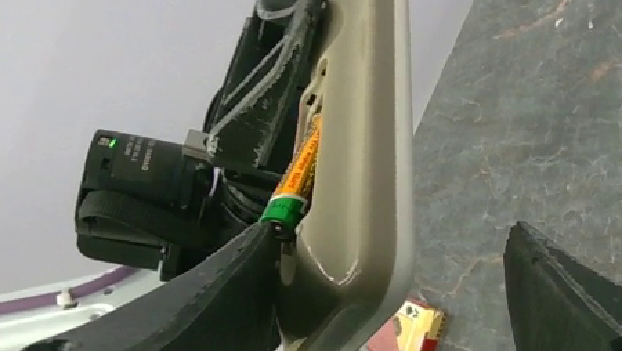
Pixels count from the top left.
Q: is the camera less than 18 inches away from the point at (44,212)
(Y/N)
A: N
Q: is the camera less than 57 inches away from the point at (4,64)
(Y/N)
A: Y
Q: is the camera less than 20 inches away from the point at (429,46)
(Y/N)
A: N
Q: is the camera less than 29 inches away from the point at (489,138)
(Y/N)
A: Y
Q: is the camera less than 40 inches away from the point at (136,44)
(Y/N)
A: Y
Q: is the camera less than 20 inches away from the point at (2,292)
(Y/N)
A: N
